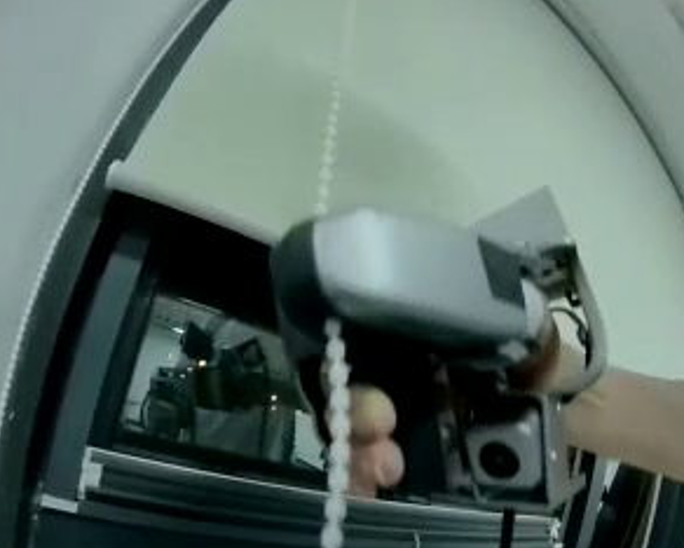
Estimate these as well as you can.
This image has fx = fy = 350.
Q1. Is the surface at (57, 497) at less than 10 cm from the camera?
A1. No.

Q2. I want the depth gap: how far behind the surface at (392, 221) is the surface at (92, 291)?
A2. Roughly 16.8 cm.

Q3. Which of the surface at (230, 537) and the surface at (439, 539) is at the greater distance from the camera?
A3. The surface at (439, 539).

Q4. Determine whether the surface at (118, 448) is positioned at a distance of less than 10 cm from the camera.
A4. No.

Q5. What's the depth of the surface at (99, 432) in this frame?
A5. Roughly 22.5 cm.

